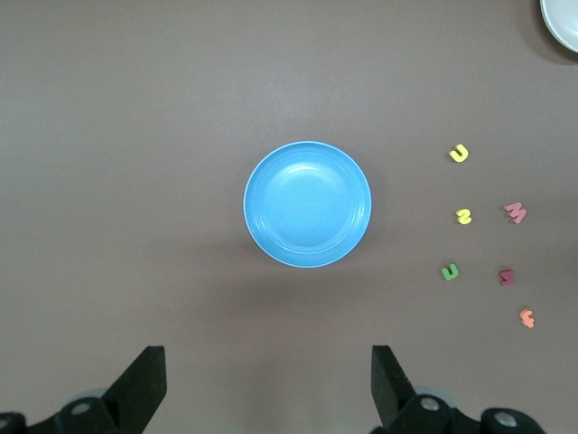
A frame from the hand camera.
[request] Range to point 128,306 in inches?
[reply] around 23.3 in
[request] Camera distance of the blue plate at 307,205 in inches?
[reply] around 22.1 in
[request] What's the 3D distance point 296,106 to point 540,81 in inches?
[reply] around 15.0 in
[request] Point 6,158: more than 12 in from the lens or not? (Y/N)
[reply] Y
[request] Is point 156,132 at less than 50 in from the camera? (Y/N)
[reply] Y
